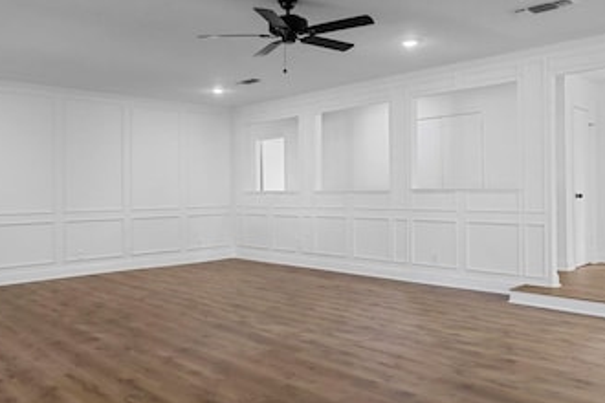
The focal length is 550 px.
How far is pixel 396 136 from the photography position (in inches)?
289

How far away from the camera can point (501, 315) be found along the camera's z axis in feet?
17.1

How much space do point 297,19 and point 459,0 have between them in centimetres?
130

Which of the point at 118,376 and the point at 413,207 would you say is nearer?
the point at 118,376

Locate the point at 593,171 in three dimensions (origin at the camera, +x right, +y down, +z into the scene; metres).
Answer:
(4.01, -0.43, 7.66)

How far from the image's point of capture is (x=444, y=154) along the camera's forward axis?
7.78 m

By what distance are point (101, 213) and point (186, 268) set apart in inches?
59.6

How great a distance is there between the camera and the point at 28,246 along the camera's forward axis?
7.37 meters

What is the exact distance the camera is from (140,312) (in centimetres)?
548

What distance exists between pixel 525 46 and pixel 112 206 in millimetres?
6018

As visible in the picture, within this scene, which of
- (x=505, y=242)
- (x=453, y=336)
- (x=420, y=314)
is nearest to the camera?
(x=453, y=336)

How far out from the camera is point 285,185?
10.1 m

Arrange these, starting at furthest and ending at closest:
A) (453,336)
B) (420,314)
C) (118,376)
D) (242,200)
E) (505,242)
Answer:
(242,200) > (505,242) > (420,314) > (453,336) > (118,376)

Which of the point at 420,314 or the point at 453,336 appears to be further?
the point at 420,314

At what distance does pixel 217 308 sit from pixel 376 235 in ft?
9.42

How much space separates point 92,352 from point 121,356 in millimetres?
273

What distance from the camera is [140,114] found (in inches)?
337

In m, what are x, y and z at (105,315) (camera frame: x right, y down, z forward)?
(-1.91, 1.10, 5.33)

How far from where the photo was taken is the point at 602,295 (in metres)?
5.38

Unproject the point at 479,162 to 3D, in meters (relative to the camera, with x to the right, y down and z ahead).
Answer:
(2.37, -0.54, 7.41)

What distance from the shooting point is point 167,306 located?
226 inches

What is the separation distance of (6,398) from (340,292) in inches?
155
